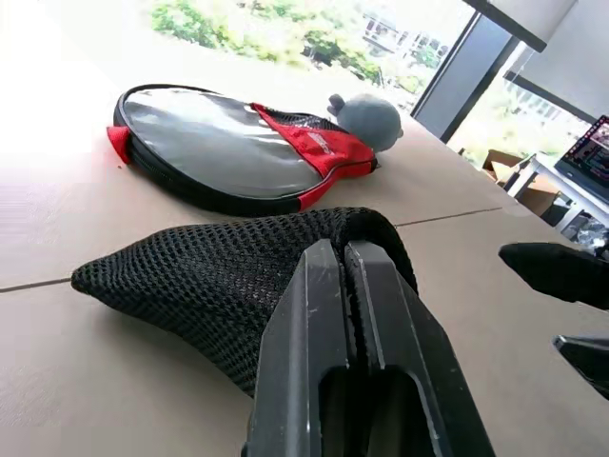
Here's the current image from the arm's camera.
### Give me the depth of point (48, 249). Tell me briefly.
It's about 189 mm away.

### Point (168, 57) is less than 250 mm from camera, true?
No.

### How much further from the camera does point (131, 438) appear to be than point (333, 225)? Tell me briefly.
I'd say 33 mm.

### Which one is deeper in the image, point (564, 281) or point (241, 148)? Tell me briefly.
Point (241, 148) is the more distant one.

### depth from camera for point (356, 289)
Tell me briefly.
It's roughly 73 mm from the lens.

